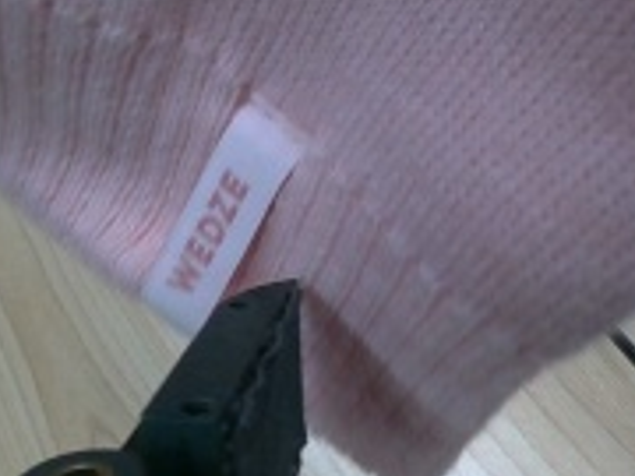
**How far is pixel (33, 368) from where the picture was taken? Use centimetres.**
About 26.8 centimetres.

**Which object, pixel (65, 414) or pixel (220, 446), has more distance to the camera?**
Pixel (65, 414).

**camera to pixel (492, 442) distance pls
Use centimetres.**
About 23.2 centimetres.

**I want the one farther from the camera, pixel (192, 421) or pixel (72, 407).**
Pixel (72, 407).

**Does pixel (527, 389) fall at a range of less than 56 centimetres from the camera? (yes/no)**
Yes.

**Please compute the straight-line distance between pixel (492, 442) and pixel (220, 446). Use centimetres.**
About 17.9 centimetres.

